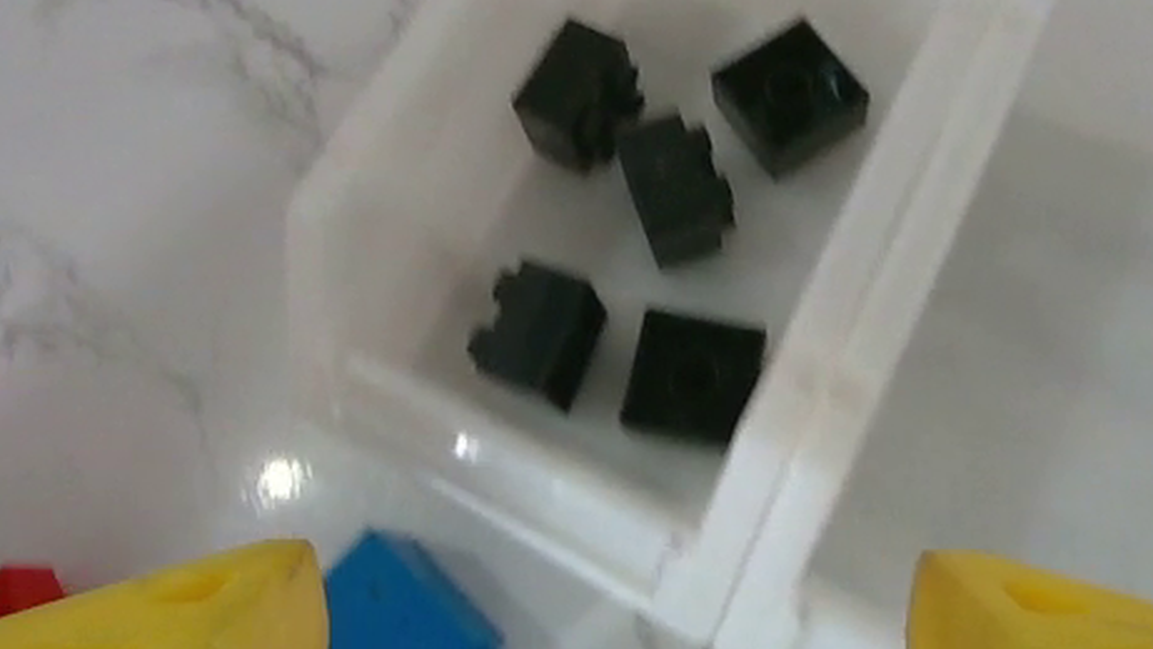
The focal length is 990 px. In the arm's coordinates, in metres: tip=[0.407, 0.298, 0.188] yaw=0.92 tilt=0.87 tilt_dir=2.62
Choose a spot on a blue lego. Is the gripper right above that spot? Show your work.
Blue lego: at (415, 647)
Spot straight below the gripper: (705, 637)
Error right in the image ~ -0.067 m
Error up in the image ~ -0.003 m
Image right, in the arm's axes = (cos(yaw), sin(yaw)) = (cos(0.92), sin(0.92)) = (0.606, 0.796)
Image up, in the arm's axes = (-sin(yaw), cos(yaw)) = (-0.796, 0.606)
Move = error right * image right + error up * image up = -0.067 * (0.606, 0.796) + (-0.003) * (-0.796, 0.606) = (-0.038, -0.055) m
New position = tip + move = (0.407, 0.298) + (-0.038, -0.055) = (0.369, 0.243) m
Length of the move = sqrt((-0.038)**2 + (-0.055)**2) = 0.067 m
Lined up (within 0.02 m)? 0.067 >= 0.02, so no
